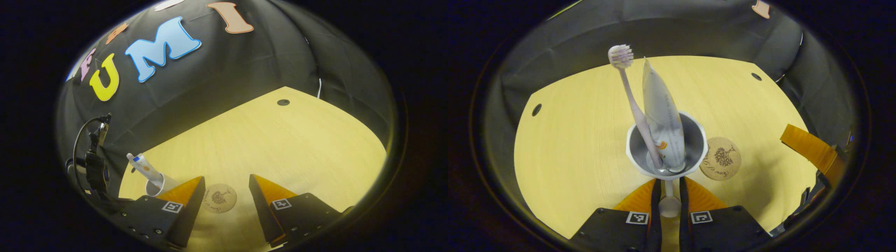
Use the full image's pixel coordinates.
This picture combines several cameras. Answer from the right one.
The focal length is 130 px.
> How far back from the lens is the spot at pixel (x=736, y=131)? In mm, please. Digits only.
266
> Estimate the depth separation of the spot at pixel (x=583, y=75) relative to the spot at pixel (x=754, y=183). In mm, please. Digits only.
107
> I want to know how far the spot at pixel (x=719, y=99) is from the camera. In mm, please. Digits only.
313
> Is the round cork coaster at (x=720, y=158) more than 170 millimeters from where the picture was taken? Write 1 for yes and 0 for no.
1
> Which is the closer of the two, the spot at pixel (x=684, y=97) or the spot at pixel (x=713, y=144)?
spot at pixel (x=713, y=144)
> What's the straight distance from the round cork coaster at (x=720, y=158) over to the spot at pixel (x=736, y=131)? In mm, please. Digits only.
93
